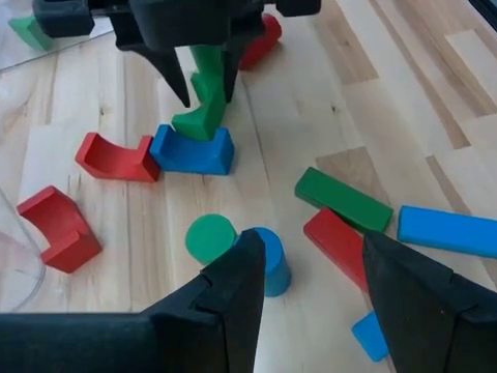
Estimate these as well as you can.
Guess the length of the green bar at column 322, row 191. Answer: 7.4cm.
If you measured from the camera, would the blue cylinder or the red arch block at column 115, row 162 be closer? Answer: The blue cylinder.
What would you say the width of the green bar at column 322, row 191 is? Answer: 2.2cm.
